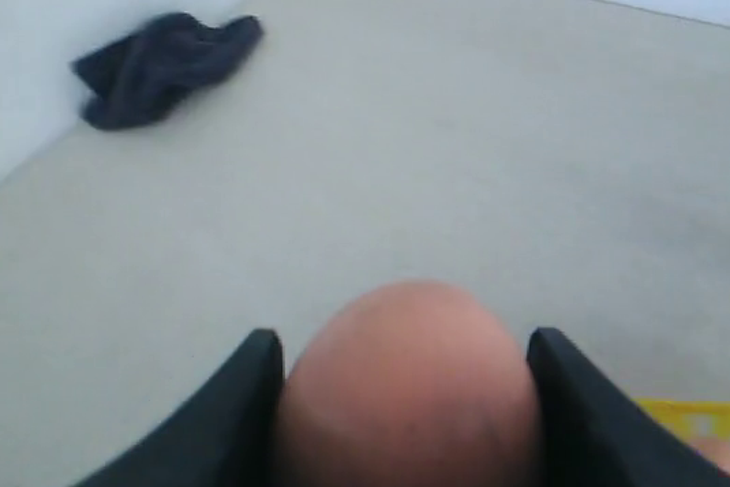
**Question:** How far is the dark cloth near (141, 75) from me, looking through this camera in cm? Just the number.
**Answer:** 67.8

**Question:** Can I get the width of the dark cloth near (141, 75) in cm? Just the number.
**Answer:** 8.5

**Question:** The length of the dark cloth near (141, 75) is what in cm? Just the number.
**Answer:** 20.4

